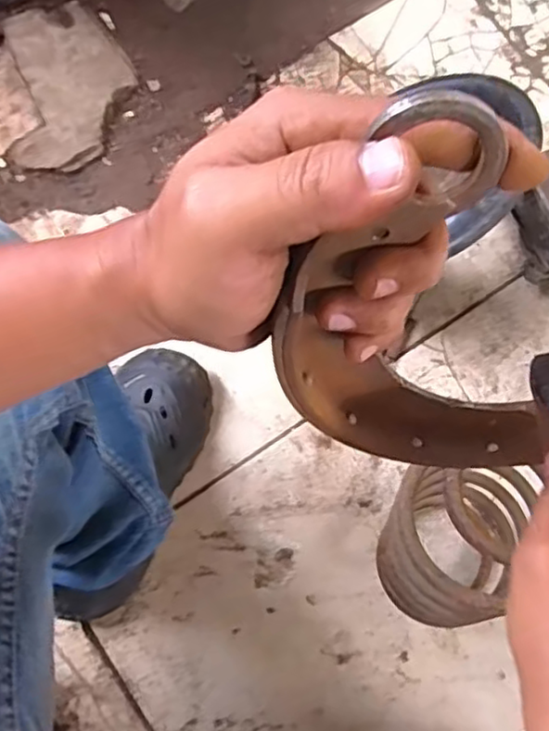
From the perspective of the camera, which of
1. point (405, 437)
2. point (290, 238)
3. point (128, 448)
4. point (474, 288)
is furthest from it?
point (474, 288)

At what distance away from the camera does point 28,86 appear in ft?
2.860

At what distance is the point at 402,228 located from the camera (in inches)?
8.08

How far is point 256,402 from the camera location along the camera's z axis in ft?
2.494

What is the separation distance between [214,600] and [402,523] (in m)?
0.322

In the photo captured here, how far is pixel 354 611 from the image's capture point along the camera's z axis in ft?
2.217

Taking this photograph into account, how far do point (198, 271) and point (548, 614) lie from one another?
170 mm

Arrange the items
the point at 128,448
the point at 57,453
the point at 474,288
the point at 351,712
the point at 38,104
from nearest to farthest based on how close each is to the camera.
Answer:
1. the point at 57,453
2. the point at 128,448
3. the point at 351,712
4. the point at 474,288
5. the point at 38,104

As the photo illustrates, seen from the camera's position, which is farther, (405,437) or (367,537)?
(367,537)

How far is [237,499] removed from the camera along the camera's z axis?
72.4 centimetres

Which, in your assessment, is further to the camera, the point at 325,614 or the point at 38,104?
the point at 38,104

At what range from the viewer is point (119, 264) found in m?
0.227

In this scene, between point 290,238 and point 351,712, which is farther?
point 351,712

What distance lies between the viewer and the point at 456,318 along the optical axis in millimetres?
749

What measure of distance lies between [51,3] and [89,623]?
0.754 meters

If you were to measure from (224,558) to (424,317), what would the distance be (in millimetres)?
348

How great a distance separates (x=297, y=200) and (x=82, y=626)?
64.7cm

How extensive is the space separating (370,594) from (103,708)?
11.30 inches

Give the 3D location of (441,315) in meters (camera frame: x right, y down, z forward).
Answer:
(0.198, -0.056, 0.753)

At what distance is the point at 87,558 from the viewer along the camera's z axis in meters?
0.583

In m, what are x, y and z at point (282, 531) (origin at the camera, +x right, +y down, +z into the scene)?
(0.013, 0.181, 0.710)

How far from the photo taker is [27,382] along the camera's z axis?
26.1 centimetres

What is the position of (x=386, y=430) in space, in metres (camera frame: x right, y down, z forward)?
(0.056, 0.033, 0.315)
